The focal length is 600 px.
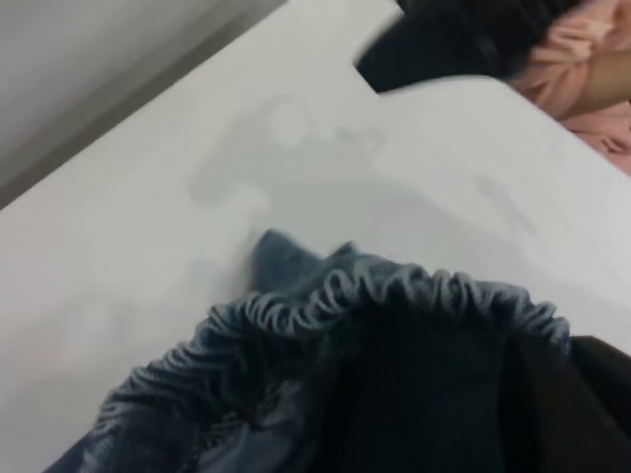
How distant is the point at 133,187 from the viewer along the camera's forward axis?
0.437 metres

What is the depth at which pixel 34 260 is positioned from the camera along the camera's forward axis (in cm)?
38.7

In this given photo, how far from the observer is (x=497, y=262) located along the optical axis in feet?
1.611

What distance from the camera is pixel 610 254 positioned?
53.3 cm

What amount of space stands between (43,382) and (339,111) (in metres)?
0.322

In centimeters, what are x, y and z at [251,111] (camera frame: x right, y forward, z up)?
(-5.9, 50.8, 11.1)

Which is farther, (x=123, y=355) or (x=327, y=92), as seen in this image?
(x=327, y=92)

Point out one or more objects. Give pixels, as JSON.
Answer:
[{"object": "ruched waistband", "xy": [394, 292]}]

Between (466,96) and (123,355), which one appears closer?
(123,355)

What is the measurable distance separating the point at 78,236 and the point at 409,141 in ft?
0.944

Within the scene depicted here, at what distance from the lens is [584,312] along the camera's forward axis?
0.492 m

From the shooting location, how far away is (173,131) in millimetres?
475

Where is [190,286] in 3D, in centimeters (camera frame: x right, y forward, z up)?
(-8.9, 40.7, -2.9)

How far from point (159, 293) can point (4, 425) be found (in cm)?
11.5

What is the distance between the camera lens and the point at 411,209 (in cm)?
49.6

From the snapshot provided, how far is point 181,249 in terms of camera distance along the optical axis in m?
0.420

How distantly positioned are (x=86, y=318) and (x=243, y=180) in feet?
0.513

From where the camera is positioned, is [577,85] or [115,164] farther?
[577,85]
